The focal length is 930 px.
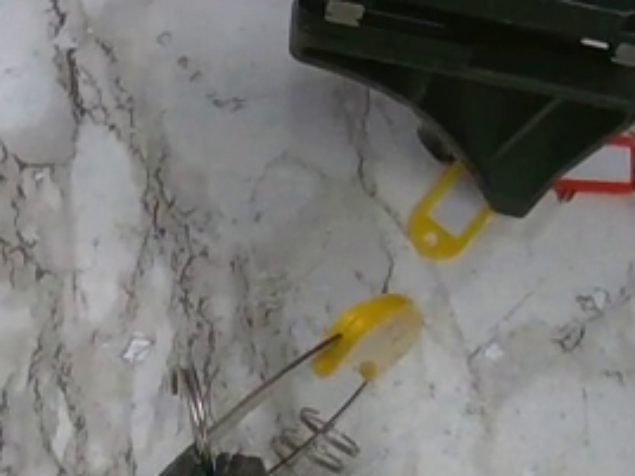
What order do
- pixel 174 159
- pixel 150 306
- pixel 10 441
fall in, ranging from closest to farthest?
pixel 10 441
pixel 150 306
pixel 174 159

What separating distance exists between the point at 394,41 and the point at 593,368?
0.144 m

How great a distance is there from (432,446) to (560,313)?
0.069m

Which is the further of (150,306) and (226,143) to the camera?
(226,143)

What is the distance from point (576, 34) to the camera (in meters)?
0.255

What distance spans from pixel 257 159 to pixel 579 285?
0.125 m

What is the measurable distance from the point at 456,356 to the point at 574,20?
0.122 metres

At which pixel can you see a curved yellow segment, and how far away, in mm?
(375, 337), 320 mm

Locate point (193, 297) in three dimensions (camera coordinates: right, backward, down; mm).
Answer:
(-43, -319, 21)

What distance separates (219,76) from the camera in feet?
1.162

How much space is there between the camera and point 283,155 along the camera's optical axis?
1.132 feet

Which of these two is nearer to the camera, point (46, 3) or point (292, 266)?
point (292, 266)

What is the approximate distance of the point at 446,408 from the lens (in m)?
0.316

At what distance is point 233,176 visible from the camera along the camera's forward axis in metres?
0.339

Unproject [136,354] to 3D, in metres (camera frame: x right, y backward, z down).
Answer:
(-0.061, -0.308, 0.039)

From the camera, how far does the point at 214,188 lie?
0.336 m

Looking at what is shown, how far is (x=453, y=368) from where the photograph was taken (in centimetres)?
32.2

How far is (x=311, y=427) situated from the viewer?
30.6cm
